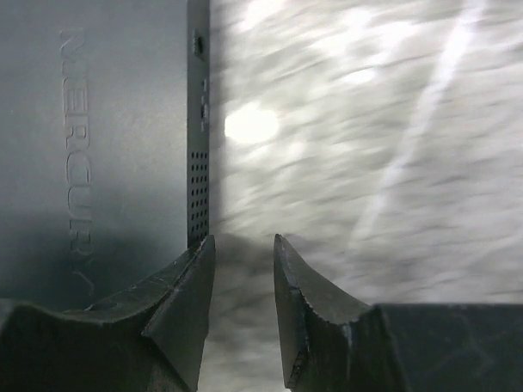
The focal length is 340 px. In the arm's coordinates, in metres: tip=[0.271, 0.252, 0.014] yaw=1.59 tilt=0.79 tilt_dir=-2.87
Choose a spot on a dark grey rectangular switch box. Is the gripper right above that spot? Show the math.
Dark grey rectangular switch box: pixel (94, 88)
Going straight down, the gripper lands at: (245, 243)
Error right in the picture ~ -0.056 m
Error up in the picture ~ 0.066 m
Picture right, in the arm's axes = (cos(yaw), sin(yaw)) = (cos(1.59), sin(1.59)) = (-0.019, 1.000)
Picture up, in the arm's axes = (-sin(yaw), cos(yaw)) = (-1.000, -0.019)
Move = error right * picture right + error up * picture up = -0.056 * (-0.019, 1.000) + 0.066 * (-1.000, -0.019) = (-0.065, -0.057) m
New position = tip + move = (0.271, 0.252) + (-0.065, -0.057) = (0.206, 0.195) m
Length of the move = sqrt((-0.065)**2 + (-0.057)**2) = 0.086 m
Lined up (within 0.02 m)? 0.086 >= 0.02, so no
